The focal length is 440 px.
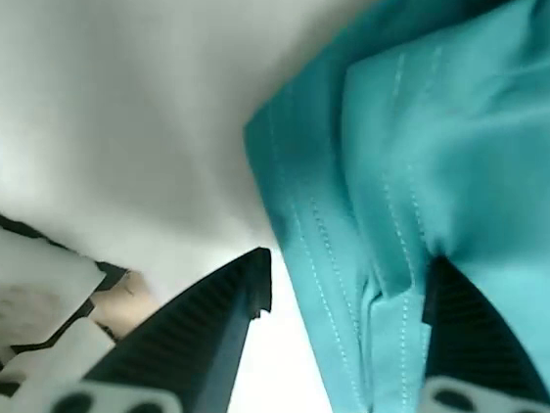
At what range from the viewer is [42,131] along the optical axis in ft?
0.388

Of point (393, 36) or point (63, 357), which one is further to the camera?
point (63, 357)

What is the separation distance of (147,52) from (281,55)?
3.1 cm

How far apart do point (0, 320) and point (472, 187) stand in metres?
0.136

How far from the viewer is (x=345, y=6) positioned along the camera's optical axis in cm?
8.6

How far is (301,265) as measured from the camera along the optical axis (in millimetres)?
124

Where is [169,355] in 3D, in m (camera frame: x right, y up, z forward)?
(-0.021, -0.030, 0.089)

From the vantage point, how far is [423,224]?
4.39 inches

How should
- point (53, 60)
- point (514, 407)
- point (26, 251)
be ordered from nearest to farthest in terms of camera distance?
point (514, 407) → point (53, 60) → point (26, 251)

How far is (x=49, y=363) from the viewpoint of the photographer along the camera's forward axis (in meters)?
0.126

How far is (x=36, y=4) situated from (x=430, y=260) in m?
0.113

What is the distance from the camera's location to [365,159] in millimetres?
104

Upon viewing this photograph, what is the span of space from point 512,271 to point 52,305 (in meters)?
0.127

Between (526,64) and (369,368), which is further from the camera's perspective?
(369,368)

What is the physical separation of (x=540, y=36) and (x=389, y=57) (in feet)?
0.098

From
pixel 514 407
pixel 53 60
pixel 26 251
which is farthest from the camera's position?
pixel 26 251

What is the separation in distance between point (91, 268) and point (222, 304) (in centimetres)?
5.4

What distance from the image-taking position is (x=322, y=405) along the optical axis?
0.502 feet

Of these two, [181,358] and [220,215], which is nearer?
[181,358]

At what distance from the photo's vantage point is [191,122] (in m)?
0.107

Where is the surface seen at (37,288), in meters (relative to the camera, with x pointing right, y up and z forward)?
(-0.067, -0.023, 0.128)

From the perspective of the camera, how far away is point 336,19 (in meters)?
0.088

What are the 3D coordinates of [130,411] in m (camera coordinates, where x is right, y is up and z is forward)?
(-0.023, -0.033, 0.073)
